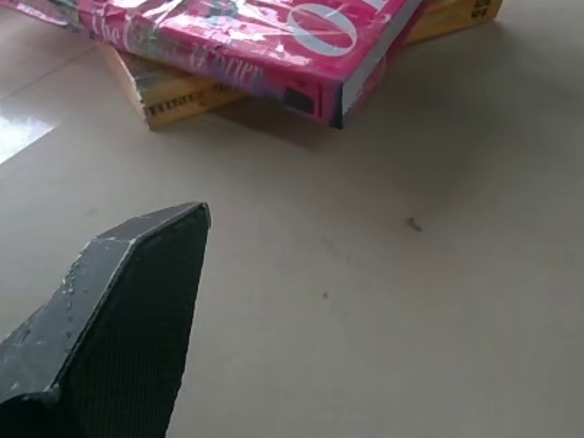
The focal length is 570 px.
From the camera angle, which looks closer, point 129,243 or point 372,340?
point 129,243

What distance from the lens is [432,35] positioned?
33.2 cm

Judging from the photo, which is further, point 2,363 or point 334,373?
point 334,373

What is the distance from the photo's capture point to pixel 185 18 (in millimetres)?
251

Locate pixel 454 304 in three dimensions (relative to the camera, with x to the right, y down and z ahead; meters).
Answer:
(0.061, 0.032, 0.211)

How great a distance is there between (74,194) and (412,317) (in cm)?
15.0

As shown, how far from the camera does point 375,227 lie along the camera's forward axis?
0.778 ft

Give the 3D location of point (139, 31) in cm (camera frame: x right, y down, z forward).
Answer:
(-6.7, -8.3, 25.6)

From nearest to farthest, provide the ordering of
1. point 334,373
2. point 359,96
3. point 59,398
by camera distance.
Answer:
point 59,398 → point 334,373 → point 359,96

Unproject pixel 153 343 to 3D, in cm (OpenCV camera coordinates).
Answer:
(-1.8, 1.6, 7.9)

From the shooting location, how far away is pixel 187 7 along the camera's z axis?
0.841ft

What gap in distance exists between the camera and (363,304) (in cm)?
21.3

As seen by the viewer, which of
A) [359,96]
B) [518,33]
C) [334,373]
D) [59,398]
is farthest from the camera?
[518,33]

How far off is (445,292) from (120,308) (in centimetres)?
16.5

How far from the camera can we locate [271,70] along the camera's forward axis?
23.3 cm

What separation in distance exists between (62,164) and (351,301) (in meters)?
0.14

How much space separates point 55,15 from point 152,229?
9.37 inches

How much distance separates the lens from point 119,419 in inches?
2.79

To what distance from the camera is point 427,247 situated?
23.0 cm

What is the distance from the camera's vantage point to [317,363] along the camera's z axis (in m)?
0.20

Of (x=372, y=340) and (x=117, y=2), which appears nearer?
(x=372, y=340)

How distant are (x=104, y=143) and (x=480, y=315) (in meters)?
0.18
